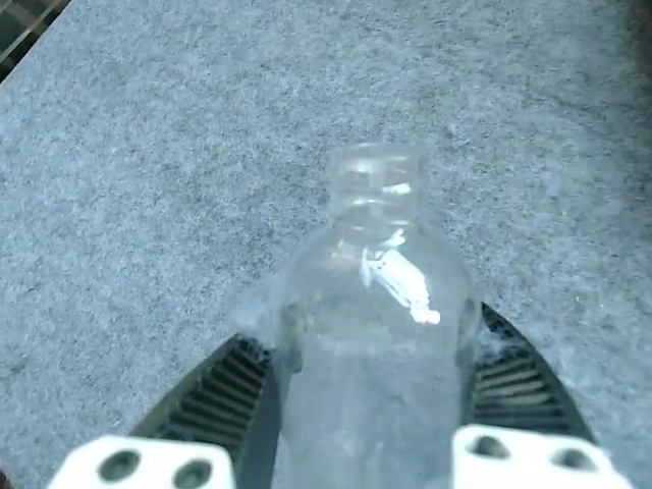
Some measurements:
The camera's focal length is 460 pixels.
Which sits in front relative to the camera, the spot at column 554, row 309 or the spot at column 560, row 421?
spot at column 560, row 421

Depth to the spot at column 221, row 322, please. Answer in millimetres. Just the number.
223

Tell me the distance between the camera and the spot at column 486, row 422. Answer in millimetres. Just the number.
88

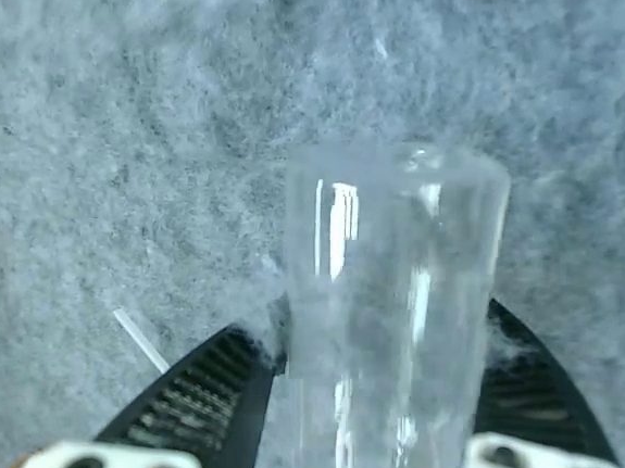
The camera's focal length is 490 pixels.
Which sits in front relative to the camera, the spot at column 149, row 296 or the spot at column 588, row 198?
spot at column 588, row 198

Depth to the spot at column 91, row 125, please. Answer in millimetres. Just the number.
145

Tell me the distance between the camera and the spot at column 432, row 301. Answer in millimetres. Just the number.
112

